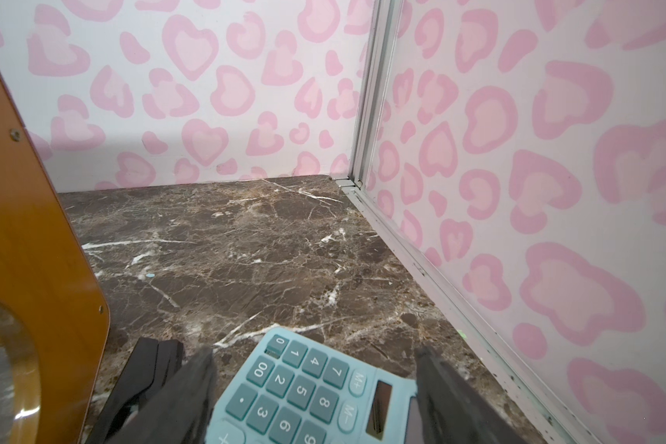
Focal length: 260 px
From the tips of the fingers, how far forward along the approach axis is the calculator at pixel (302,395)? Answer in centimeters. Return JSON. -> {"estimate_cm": 4.2}
